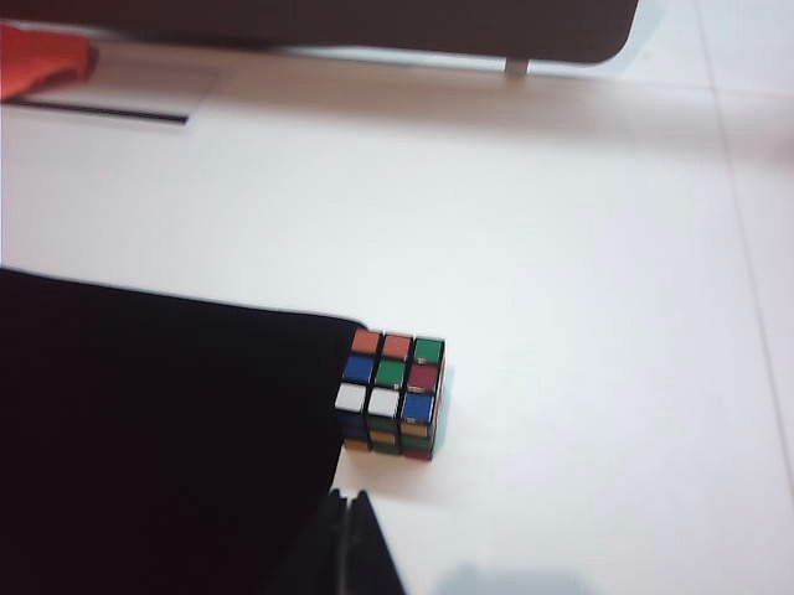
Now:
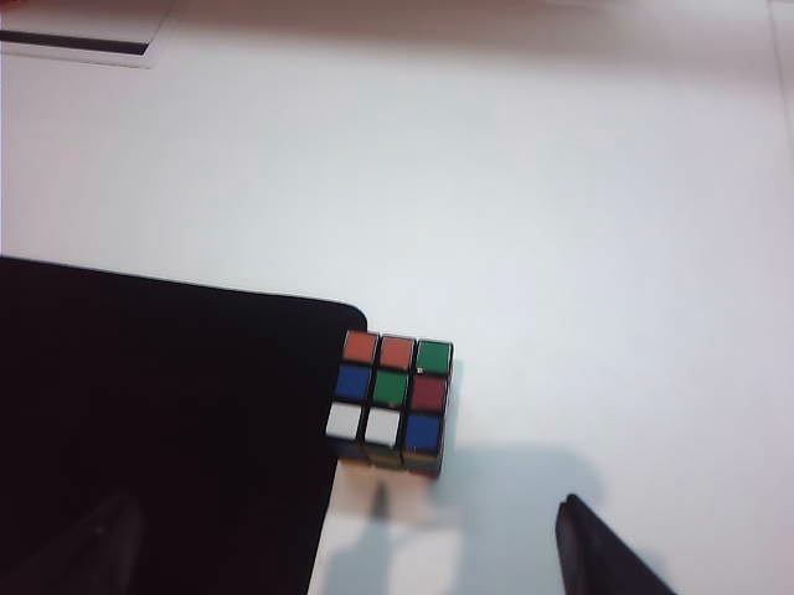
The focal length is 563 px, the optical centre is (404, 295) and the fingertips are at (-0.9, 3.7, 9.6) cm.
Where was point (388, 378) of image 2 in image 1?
[389, 365]
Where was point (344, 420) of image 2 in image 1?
[351, 397]
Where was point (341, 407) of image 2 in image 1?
[349, 386]
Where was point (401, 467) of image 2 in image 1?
[398, 451]
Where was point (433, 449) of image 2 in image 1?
[427, 421]
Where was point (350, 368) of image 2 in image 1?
[357, 358]
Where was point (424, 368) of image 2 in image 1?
[420, 358]
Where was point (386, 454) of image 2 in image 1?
[386, 428]
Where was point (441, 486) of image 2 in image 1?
[432, 468]
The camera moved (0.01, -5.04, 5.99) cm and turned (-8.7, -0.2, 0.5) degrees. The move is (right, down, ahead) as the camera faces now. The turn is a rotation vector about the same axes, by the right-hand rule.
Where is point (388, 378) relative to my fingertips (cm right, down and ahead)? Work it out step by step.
In image 1: (389, 365)
Lens distortion: small
With the camera's turn undone = (389, 365) rotated by (8.7, 0.2, -0.5) degrees = (391, 279)
Disparity in y = 279 − 378 = -99 px
Pixels from centre = 279 − 295 = -16 px
Depth = (focal length × move down − pixels from centre × move ahead) / disparity = (563 × (-5.04) − (-16) × 5.99) / (-99) = (-2837.52 − (-95.84)) / (-99) = -2741.68 / (-99) = 27.7 cm
Right of the camera = (x − centre x) × depth / focal length = (388 − 404) × 27.7 / 563 = -0.8 cm
Down from the camera = (y − centre y) × depth / focal length = (378 − 295) × 27.7 / 563 = 4.1 cm
From the fingertips = (right, down, depth) − fingertips = (-0.8, 4.1, 27.7) − (-0.9, 3.7, 9.6) = (0.1, 0.4, 18.1) cm
Is that point where the fingertips would close? no
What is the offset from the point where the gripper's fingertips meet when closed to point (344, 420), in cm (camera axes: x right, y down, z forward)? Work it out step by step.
In image 1: (351, 397)
Lens distortion: small
With the camera's turn undone = (351, 397) rotated by (8.7, 0.2, -0.5) degrees = (354, 311)
Disparity in y = 311 − 420 = -109 px
Pixels from centre = 311 − 295 = 16 px
Depth = (focal length × move down − pixels from centre × move ahead) / disparity = (563 × (-5.04) − 16 × 5.99) / (-109) = (-2837.52 − 95.84) / (-109) = -2933.36 / (-109) = 26.9 cm
Right of the camera = (x − centre x) × depth / focal length = (344 − 404) × 26.9 / 563 = -2.9 cm
Down from the camera = (y − centre y) × depth / focal length = (420 − 295) × 26.9 / 563 = 6.0 cm
From the fingertips = (right, down, depth) − fingertips = (-2.9, 6.0, 26.9) − (-0.9, 3.7, 9.6) = (-2.0, 2.3, 17.3) cm
Is that point where the fingertips would close? no
